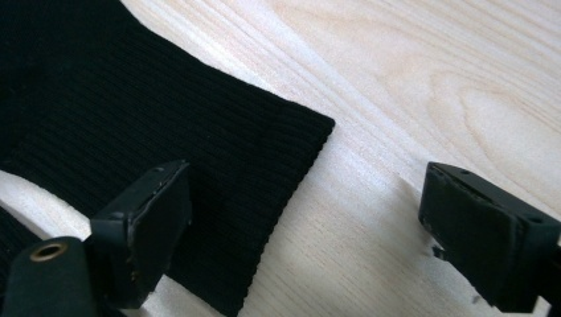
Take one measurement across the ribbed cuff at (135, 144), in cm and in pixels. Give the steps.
Physical size ≈ 9.5 cm
Opposite edges: (43, 98), (278, 217)
Size in the image = √((278 − 43)² + (217 − 98)²) = 263 px
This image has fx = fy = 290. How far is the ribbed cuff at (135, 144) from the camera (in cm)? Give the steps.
Depth = focal length × physical size ÷ size in the image = 290 × 9.5 ÷ 263 = 10.5 cm
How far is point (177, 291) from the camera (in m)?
0.087
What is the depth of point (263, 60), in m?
0.125
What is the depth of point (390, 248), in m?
0.102
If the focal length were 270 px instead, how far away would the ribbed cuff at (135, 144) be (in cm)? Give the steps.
Depth = focal length × physical size ÷ size in the image = 270 × 9.5 ÷ 263 = 9.8 cm
